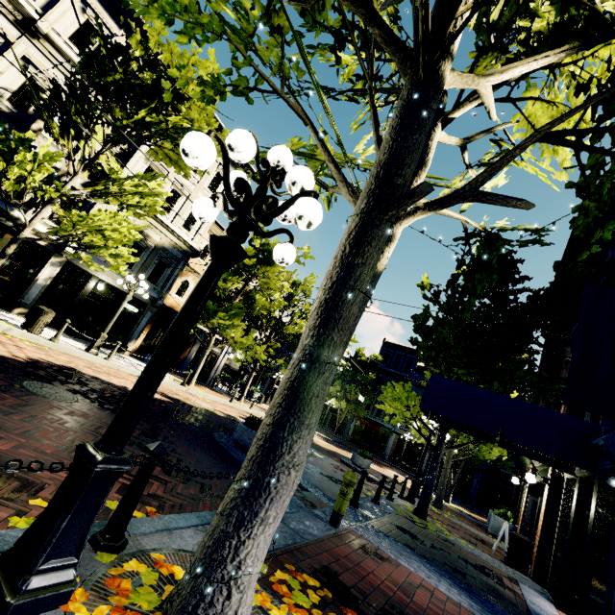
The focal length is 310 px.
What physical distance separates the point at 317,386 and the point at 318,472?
9.75 m

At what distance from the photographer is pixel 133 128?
10.2 metres

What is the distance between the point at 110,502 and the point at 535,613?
805 centimetres

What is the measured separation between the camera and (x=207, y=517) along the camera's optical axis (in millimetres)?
3744

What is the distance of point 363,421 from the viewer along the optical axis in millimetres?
38125

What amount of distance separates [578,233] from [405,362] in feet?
131

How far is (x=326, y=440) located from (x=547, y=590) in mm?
17794

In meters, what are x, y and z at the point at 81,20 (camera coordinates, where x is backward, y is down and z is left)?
(-13.04, -12.16, 9.60)

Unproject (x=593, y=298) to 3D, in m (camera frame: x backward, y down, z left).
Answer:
(-6.86, -0.20, -6.38)

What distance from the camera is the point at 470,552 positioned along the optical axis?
8.63 meters

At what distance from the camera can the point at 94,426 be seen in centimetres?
539

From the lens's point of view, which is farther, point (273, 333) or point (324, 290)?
point (273, 333)

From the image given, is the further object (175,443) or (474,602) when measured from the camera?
(175,443)

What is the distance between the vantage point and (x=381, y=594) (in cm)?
396

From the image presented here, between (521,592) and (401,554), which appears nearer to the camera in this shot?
(401,554)

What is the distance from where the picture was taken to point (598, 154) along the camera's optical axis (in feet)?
9.68

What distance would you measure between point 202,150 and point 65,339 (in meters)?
14.1

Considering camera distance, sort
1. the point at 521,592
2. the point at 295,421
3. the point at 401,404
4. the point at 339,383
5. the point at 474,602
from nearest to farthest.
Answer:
the point at 295,421 < the point at 474,602 < the point at 521,592 < the point at 401,404 < the point at 339,383

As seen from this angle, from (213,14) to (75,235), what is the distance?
9791 millimetres

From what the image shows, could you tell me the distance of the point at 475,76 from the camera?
8.96ft

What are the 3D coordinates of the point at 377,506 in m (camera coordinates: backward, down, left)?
(-8.80, 5.70, -1.99)

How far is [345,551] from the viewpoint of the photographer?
477cm

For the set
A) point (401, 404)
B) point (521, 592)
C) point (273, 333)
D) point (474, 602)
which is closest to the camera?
point (474, 602)
